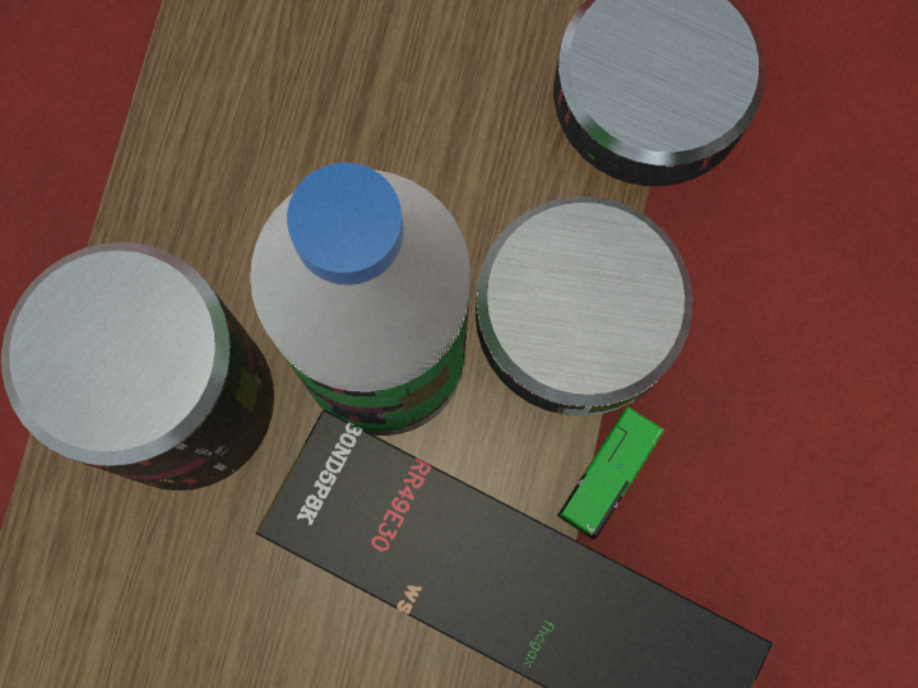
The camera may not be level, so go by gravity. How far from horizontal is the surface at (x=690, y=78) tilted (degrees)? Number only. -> 0
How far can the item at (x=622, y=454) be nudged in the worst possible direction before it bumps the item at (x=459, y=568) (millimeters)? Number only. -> 7
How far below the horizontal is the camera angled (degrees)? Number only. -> 79
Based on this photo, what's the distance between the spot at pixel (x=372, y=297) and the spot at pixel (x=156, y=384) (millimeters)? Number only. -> 92
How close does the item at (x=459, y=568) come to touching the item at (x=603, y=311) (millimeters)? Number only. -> 44
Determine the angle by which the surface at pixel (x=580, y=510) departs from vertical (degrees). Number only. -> 90
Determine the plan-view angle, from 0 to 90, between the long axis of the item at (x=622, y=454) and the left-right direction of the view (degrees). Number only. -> 57
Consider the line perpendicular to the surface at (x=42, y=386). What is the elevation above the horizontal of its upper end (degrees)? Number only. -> 90
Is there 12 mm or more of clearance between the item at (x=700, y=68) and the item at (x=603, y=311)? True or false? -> true
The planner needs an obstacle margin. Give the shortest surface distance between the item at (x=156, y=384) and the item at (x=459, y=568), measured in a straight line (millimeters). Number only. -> 22
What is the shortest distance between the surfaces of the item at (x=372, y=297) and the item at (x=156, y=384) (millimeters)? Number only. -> 13
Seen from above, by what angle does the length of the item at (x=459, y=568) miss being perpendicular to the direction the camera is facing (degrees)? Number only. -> 27
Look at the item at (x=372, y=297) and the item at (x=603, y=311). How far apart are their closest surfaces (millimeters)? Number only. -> 6
